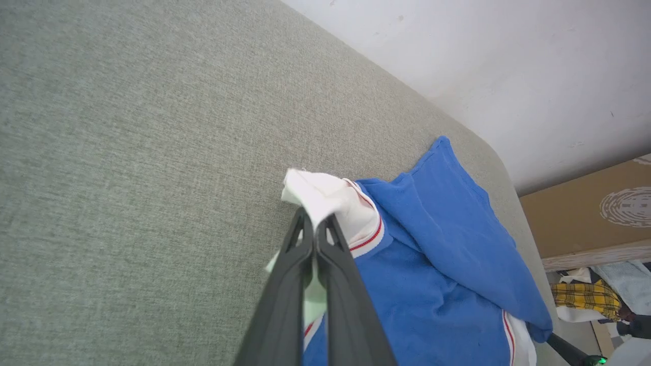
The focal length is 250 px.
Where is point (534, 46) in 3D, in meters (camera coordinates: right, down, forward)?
(0.446, -0.274, 0.503)

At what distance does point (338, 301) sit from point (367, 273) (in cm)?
15.3

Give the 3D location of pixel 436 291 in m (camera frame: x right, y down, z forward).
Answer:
(0.106, 0.107, 0.231)

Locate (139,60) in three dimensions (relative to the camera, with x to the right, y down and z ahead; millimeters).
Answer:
(-130, -83, 174)

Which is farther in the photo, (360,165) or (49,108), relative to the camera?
(360,165)

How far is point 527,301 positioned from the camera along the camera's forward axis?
31.0 centimetres

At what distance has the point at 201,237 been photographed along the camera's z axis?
0.507ft

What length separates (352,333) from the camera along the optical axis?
0.055 meters

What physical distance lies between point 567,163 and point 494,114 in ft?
1.469

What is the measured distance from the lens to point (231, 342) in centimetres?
14.8

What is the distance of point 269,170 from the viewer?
19.5 centimetres

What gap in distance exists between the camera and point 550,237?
2.824ft

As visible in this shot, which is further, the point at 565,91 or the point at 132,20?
the point at 565,91

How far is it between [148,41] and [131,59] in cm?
2.4

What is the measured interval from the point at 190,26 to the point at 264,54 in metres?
0.067

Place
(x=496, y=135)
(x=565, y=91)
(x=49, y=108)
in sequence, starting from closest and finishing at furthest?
1. (x=49, y=108)
2. (x=565, y=91)
3. (x=496, y=135)

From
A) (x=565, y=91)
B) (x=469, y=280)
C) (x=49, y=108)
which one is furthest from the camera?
(x=565, y=91)

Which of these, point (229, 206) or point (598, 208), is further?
point (598, 208)

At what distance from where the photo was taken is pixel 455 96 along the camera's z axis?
64.0cm

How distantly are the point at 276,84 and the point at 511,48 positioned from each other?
1.817ft

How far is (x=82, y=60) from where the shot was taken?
6.07 inches

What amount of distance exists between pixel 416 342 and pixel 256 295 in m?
0.149

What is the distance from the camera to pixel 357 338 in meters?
0.054
